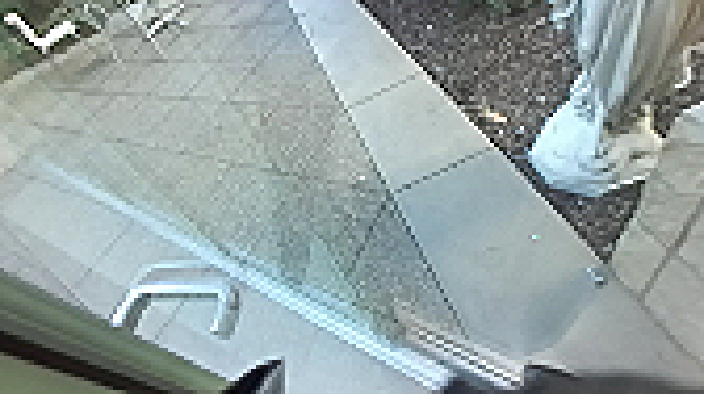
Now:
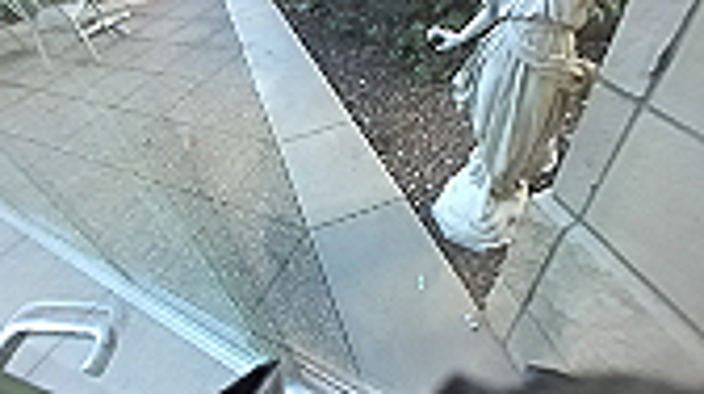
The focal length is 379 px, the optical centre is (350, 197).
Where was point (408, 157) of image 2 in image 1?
[492, 102]
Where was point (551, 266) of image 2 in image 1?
out of view
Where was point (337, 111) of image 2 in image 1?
[406, 64]
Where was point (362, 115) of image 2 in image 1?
[433, 64]
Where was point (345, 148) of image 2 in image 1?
[419, 103]
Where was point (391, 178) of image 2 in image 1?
[476, 127]
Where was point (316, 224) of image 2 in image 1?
[398, 186]
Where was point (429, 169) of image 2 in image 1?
[519, 112]
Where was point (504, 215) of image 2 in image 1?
[626, 150]
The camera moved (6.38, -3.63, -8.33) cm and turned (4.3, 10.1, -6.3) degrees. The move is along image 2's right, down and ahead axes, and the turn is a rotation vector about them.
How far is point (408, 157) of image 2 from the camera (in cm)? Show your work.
Same point in image 1: (492, 102)
Lens distortion: small
Corrected for the turn = (492, 102) rotated by (-4.3, -10.1, 6.3) degrees = (426, 147)
Shift in x = 426 - 408 = 18 px
Pixels from centre = 426 - 350 = 76 px
Depth = (focal length * move right - pixels from centre * move ahead) / shift = (379 * 6.38 - 76 * (-8.33)) / 18 = (2418.02 - (-633.08)) / 18 = 3051.1 / 18 = 169.5 cm
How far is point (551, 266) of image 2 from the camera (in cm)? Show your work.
Same point in image 1: out of view, so can't triangulate
Depth ~ 93.2 cm
